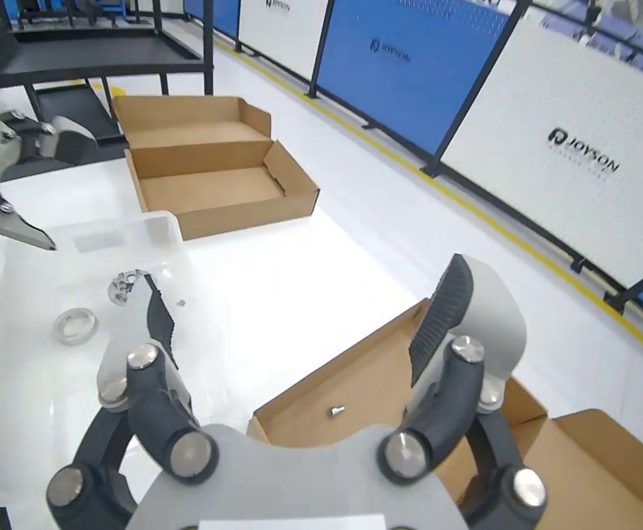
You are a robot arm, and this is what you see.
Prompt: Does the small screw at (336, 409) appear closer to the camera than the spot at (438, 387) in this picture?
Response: No.

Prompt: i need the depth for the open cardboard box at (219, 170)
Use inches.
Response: Estimated at 25.2 inches.

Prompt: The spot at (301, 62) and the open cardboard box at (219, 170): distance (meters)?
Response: They're about 2.082 meters apart.

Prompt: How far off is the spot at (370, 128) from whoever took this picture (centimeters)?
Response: Around 215.3 centimeters.

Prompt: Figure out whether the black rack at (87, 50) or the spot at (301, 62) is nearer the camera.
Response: The nearer one is the black rack at (87, 50).

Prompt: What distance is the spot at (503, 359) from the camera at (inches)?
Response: About 3.3 inches.

